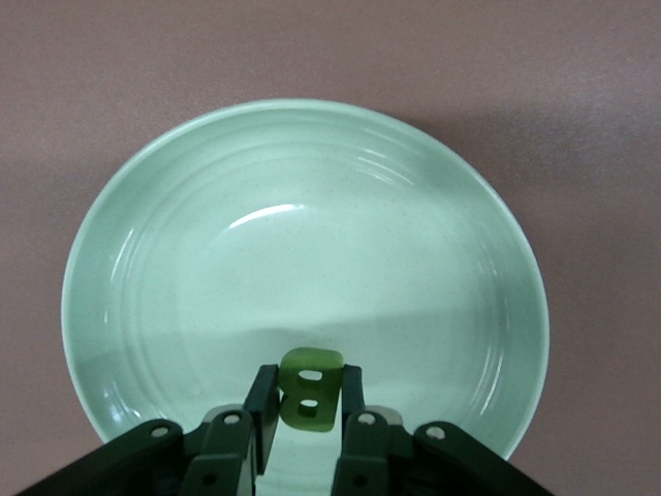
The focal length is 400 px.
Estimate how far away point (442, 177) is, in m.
0.15
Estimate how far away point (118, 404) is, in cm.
18.4
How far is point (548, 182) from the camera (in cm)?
16.9
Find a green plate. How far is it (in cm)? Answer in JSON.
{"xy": [276, 226], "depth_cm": 17.4}
